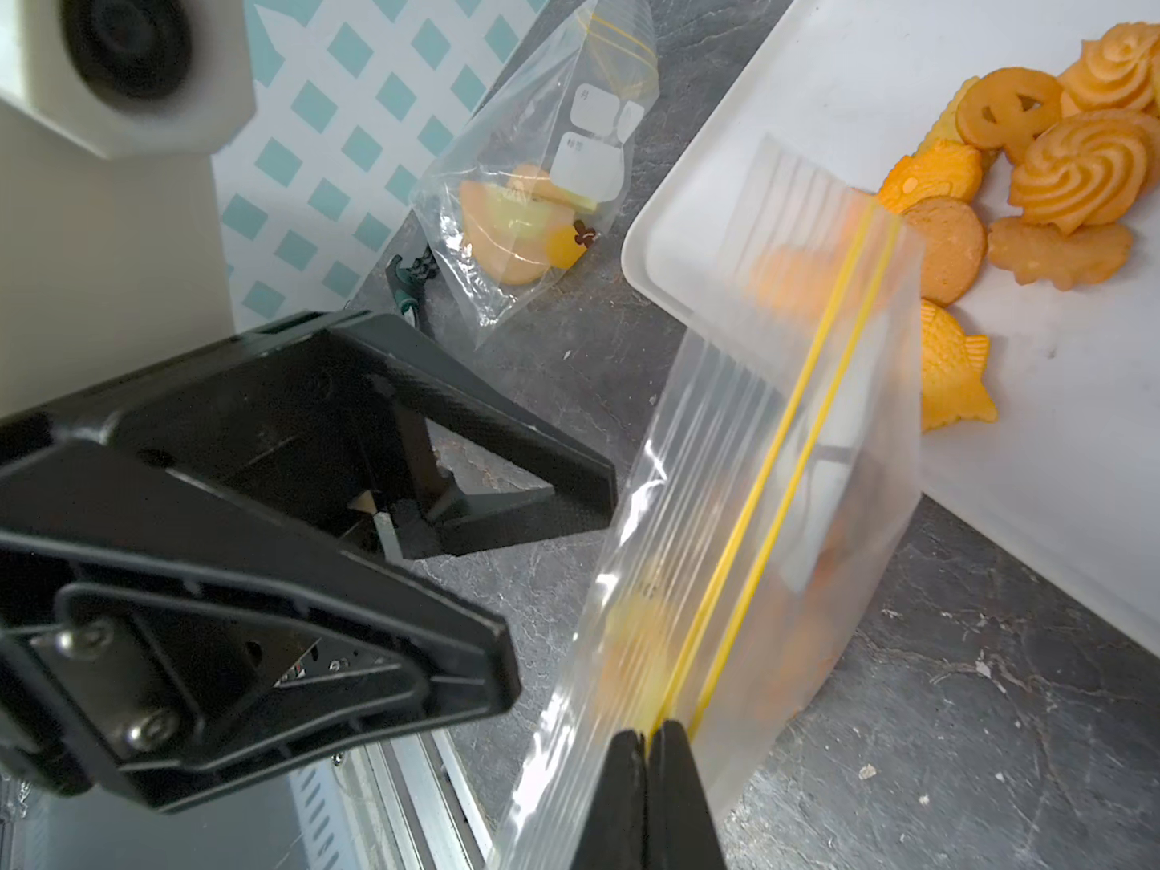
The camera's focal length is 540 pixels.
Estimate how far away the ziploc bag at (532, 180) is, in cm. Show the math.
Actual span ≈ 18.6 cm
Endpoints: (445, 275), (654, 50)
Span in pixels = √((654 - 445)² + (275 - 50)²) = 307 px
Distance from the camera = focal length · actual span / span in pixels = 540 · 18.6 / 307 = 32.7 cm
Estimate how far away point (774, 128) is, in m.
0.314
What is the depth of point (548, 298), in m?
0.380
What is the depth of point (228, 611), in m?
0.091
